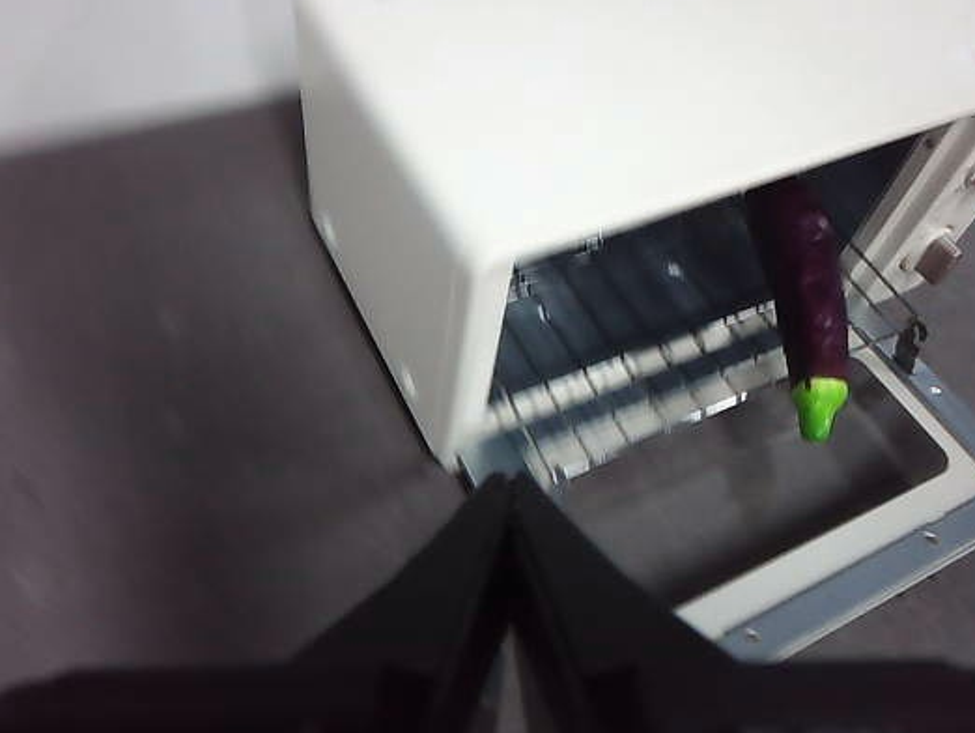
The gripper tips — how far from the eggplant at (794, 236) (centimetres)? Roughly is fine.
38
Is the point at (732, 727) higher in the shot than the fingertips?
no
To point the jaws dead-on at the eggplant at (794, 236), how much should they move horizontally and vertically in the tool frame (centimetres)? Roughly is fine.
right 15, down 4
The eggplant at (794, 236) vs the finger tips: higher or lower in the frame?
higher
